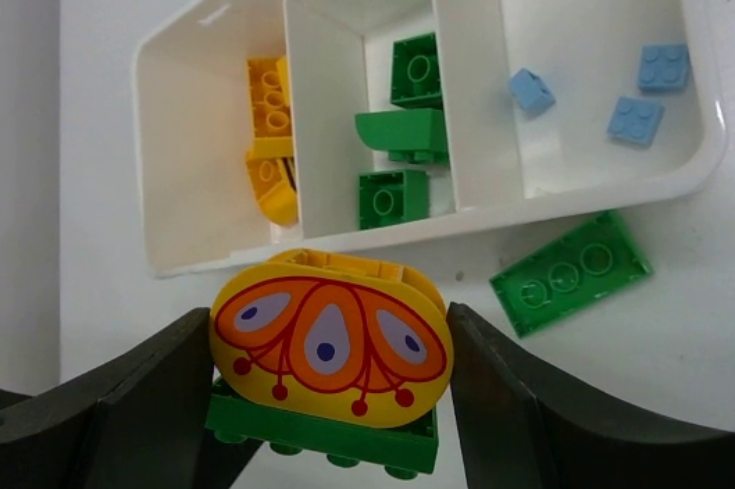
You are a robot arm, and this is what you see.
<question>Which is the more compact object in reality, the green lego @ x=596, y=257 or the light blue brick @ x=634, y=124?</question>
<answer>light blue brick</answer>
<question>In the frame, is the light blue brick @ x=634, y=124 to the right or to the left of the green brick @ x=393, y=197?</question>
<answer>right</answer>
<question>Horizontally in the image, is the green lego @ x=596, y=257 on the left or the right of the green brick @ x=393, y=197?</question>
<answer>right</answer>
<question>To drag the light blue lego @ x=664, y=68 across to the green lego @ x=596, y=257, does it go up or down in the image?</question>
<answer>down</answer>
<question>Which vertical direction in the frame gets the green lego @ x=596, y=257 over to the light blue brick @ x=634, y=124?</question>
<answer>up</answer>
<question>For the light blue lego @ x=664, y=68, the stationary target, which direction must the green brick @ x=393, y=197 be moved horizontally in the image?</question>
<answer>right</answer>
<question>To drag the light blue lego @ x=664, y=68 across to the green brick @ x=393, y=197, does it go up or down in the image?</question>
<answer>down</answer>
